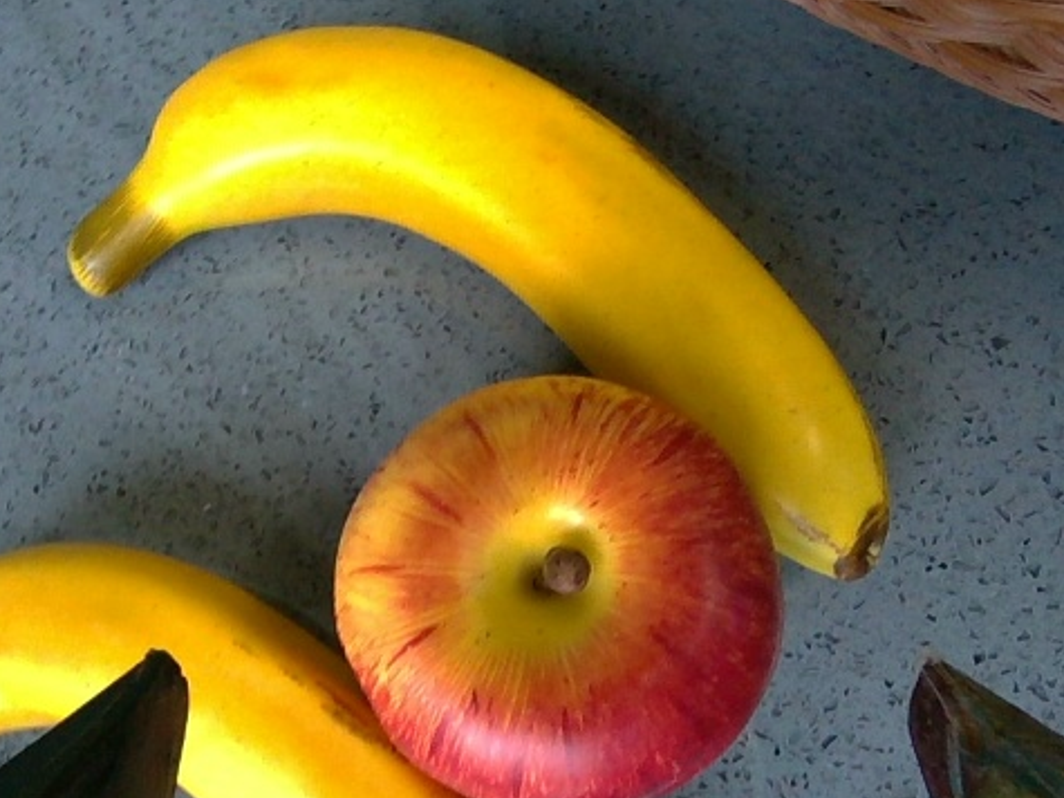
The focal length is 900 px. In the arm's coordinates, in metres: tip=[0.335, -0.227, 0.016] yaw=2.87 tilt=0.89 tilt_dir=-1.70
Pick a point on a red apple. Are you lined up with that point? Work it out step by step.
Red apple: at (561, 595)
Going straight down, the gripper lands at: (548, 715)
Gap right in the image ≈ 0.002 m
Gap up in the image ≈ 0.018 m
Image right, in the arm's axes = (cos(yaw), sin(yaw)) = (cos(2.87), sin(2.87)) = (-0.963, 0.268)
Image up, in the arm's axes = (-sin(yaw), cos(yaw)) = (-0.268, -0.963)
Move = gap right · image right + gap up · image up = 0.002 · (-0.963, 0.268) + 0.018 · (-0.268, -0.963) = (-0.007, -0.017) m
Goal = tip + move = (0.335, -0.227) + (-0.007, -0.017) = (0.328, -0.244) m
Distance to move = √((-0.007)² + (-0.017)²) = 0.018 m
Lined up (within 0.02 m)? 0.018 < 0.02, so yes
